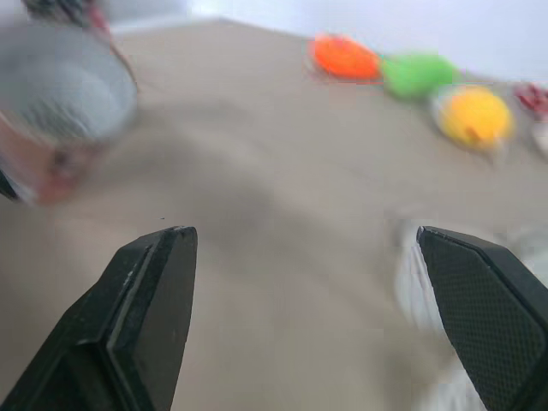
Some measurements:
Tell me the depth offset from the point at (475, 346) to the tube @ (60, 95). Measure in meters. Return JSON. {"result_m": 0.096}
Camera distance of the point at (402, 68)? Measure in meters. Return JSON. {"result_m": 0.445}
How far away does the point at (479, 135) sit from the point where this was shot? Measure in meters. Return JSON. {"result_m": 0.334}
